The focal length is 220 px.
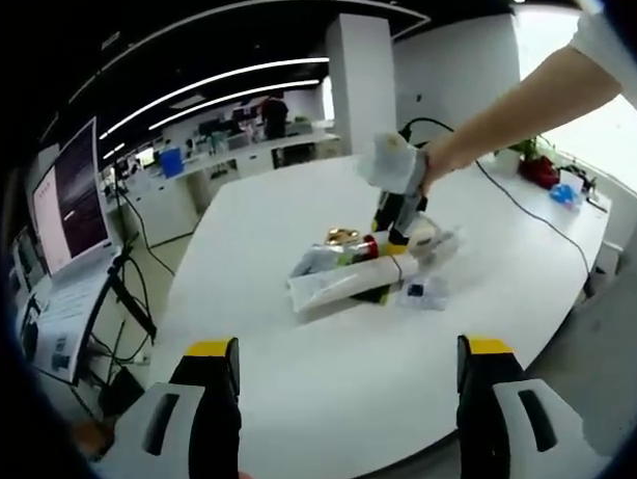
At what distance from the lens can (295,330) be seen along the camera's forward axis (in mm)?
266

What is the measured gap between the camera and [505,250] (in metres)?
0.32

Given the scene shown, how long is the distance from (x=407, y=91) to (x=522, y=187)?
9.819ft

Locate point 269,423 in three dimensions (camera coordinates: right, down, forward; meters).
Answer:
(-0.057, 0.185, 0.162)

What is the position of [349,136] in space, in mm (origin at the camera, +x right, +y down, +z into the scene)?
(369, -1331, 2607)

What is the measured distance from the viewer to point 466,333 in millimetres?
209

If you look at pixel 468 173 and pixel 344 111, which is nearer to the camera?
pixel 468 173

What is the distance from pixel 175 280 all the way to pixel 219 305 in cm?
16.9

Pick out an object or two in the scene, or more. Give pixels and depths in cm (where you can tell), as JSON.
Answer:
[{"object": "monitor", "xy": [66, 192]}, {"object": "black cable", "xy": [521, 206]}, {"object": "table", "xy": [300, 395], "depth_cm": 19.0}]

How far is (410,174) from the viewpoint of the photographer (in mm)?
242

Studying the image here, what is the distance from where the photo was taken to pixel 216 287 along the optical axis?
363 millimetres

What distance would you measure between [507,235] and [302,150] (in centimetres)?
316.0

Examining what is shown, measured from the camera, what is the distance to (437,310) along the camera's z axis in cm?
25.1

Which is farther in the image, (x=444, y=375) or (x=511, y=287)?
(x=511, y=287)

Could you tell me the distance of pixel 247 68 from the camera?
11.203ft

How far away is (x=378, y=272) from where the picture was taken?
29.5 centimetres

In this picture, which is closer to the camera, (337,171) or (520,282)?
(520,282)

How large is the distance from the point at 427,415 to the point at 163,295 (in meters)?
2.03
